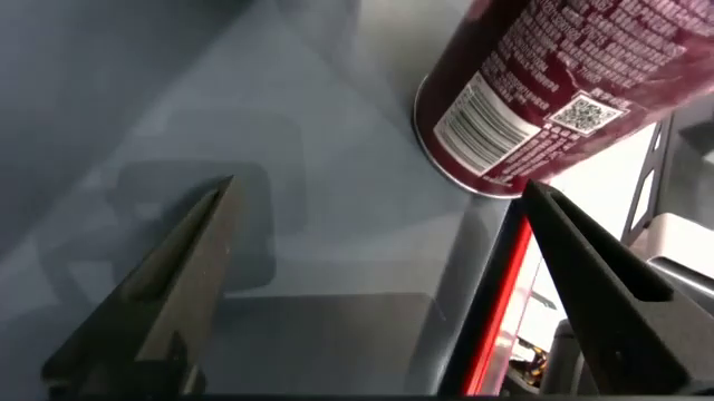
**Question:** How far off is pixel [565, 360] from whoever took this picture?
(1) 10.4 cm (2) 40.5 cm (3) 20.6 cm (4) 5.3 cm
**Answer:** 2

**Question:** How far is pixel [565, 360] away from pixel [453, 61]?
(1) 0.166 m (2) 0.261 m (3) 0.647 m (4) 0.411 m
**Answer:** 4

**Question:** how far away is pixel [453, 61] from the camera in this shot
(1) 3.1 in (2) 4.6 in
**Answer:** 2

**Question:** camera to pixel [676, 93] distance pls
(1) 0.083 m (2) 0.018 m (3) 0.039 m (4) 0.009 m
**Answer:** 1

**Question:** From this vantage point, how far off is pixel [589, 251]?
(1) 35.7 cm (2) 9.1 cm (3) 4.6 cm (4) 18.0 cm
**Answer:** 2

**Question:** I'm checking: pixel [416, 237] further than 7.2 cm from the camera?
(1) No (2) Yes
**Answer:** 2

